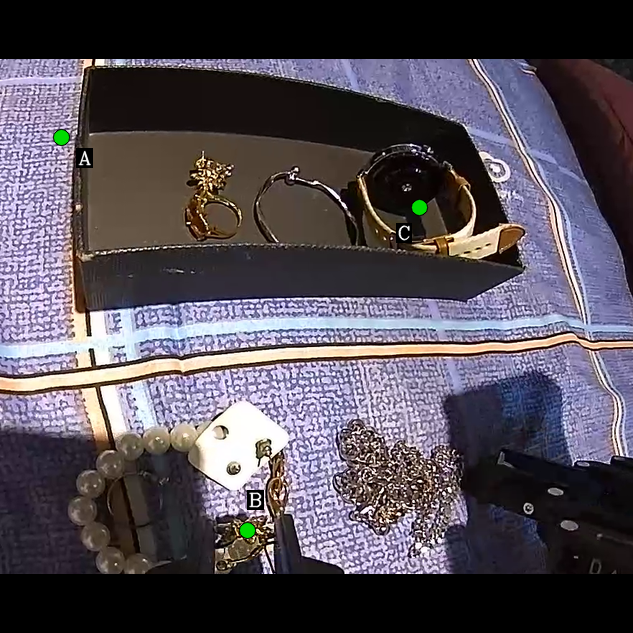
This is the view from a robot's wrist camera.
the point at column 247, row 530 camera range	14 centimeters
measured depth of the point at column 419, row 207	26 centimeters
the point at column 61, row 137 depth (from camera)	18 centimeters
